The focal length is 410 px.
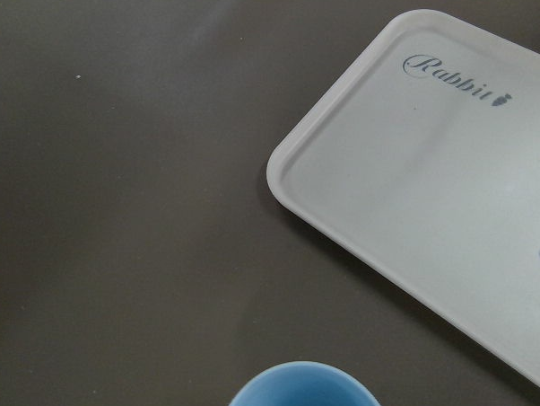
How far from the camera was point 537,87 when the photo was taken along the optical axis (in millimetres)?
323

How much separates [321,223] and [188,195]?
0.347ft

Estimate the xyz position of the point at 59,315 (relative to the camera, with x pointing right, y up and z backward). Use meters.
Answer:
(-0.150, -0.080, -0.297)

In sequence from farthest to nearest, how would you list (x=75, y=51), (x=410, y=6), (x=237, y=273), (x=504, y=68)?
(x=75, y=51) > (x=410, y=6) > (x=504, y=68) > (x=237, y=273)

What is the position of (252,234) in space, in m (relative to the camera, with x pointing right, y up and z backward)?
(-0.013, -0.023, -0.304)

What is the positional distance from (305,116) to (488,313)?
19.2 centimetres

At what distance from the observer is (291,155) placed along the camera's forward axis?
32.4 centimetres

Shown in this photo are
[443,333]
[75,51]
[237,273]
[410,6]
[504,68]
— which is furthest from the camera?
[75,51]

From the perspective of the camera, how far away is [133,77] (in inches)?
15.02

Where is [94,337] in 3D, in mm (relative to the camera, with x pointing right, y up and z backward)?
(-121, -92, -287)

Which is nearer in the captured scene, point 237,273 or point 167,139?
point 237,273

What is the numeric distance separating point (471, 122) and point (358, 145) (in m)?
0.089

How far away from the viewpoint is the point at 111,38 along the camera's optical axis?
40.6cm

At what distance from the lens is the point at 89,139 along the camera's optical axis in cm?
35.8

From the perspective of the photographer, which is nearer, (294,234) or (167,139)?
(294,234)

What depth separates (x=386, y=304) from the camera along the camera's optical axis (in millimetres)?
272

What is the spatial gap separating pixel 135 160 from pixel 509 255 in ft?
0.944

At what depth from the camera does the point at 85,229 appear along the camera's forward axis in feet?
1.060

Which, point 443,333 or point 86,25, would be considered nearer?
point 443,333

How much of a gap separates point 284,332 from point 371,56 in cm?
23.7

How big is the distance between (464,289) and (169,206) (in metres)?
0.218

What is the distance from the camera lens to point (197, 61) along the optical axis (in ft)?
1.246

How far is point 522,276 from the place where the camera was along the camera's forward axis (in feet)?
0.880
